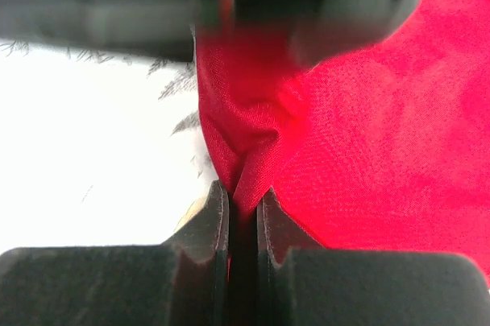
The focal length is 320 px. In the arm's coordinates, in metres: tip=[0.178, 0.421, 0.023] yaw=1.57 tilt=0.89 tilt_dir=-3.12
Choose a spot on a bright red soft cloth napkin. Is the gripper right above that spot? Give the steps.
Bright red soft cloth napkin: at (378, 144)
Going straight down, the gripper lands at: (246, 188)
Error right in the image ≈ 0.064 m
Error up in the image ≈ 0.022 m
Image right, in the arm's axes = (cos(yaw), sin(yaw)) = (cos(1.57), sin(1.57)) = (0.001, 1.000)
Image up, in the arm's axes = (-sin(yaw), cos(yaw)) = (-1.000, 0.001)
Move = error right × image right + error up × image up = 0.064 × (0.001, 1.000) + 0.022 × (-1.000, 0.001) = (-0.022, 0.064) m
Target = tip + move = (0.178, 0.421) + (-0.022, 0.064) = (0.156, 0.485) m
Distance to move = √((-0.022)² + 0.064²) = 0.068 m
Lined up (within 0.02 m)? 0.068 ≥ 0.02, so no
